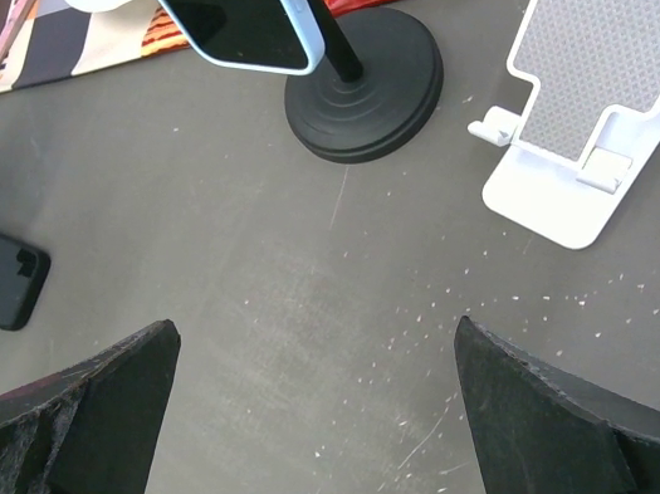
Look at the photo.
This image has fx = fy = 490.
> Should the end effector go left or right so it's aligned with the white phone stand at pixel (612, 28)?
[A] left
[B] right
[B] right
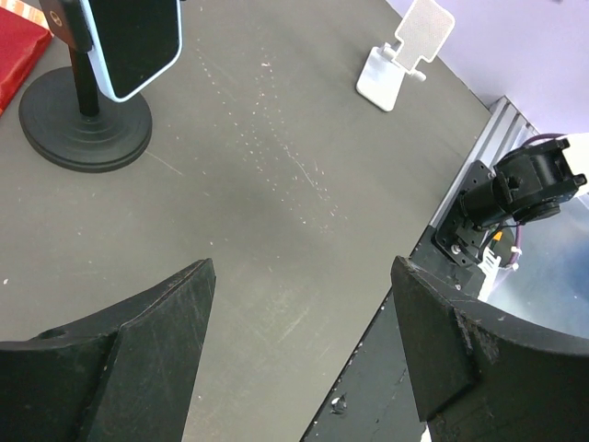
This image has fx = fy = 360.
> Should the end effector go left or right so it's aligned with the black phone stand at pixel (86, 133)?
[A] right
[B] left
[B] left
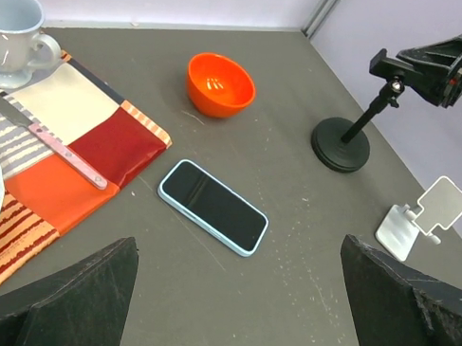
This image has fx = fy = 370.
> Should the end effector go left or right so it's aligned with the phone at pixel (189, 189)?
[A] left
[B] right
[A] left
